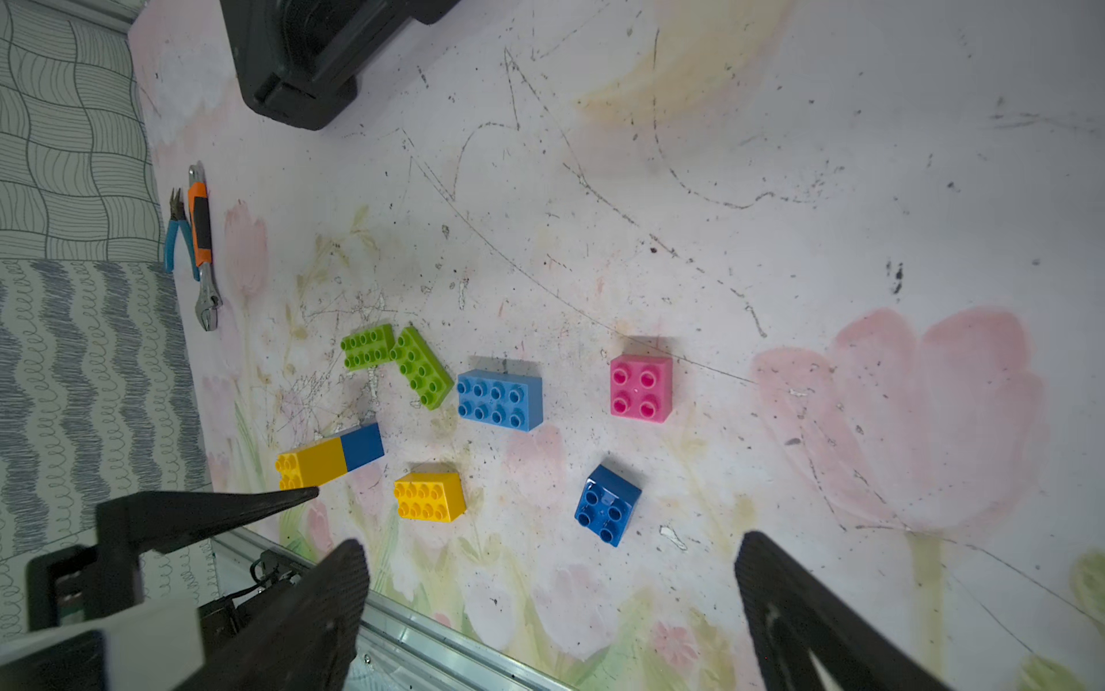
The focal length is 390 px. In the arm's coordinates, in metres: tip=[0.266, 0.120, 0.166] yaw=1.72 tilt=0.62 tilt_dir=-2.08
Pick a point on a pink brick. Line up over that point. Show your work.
Pink brick: pixel (639, 372)
Spot straight below the gripper: (679, 406)
Gap right in the image ~ -0.018 m
Gap up in the image ~ 0.020 m
Image right, in the arm's axes = (cos(yaw), sin(yaw)) = (cos(1.72), sin(1.72)) = (-0.149, 0.989)
Image up, in the arm's axes = (-sin(yaw), cos(yaw)) = (-0.989, -0.149)
Move = gap right * image right + gap up * image up = -0.018 * (-0.149, 0.989) + 0.020 * (-0.989, -0.149) = (-0.017, -0.021) m
New position = tip + move = (0.266, 0.120) + (-0.017, -0.021) = (0.249, 0.099) m
Length of the move = sqrt((-0.017)**2 + (-0.021)**2) = 0.027 m
Lined up to begin with (within 0.02 m)? 0.027 >= 0.02, so no
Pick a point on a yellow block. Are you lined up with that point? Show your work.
Yellow block: pixel (427, 493)
Spot straight below the gripper: (679, 406)
Gap right in the image ~ -0.201 m
Gap up in the image ~ -0.096 m
Image right, in the arm's axes = (cos(yaw), sin(yaw)) = (cos(1.72), sin(1.72)) = (-0.149, 0.989)
Image up, in the arm's axes = (-sin(yaw), cos(yaw)) = (-0.989, -0.149)
Move = gap right * image right + gap up * image up = -0.201 * (-0.149, 0.989) + (-0.096) * (-0.989, -0.149) = (0.125, -0.184) m
New position = tip + move = (0.266, 0.120) + (0.125, -0.184) = (0.391, -0.064) m
Length of the move = sqrt(0.125**2 + (-0.184)**2) = 0.222 m
Lined up (within 0.02 m)? 0.222 >= 0.02, so no
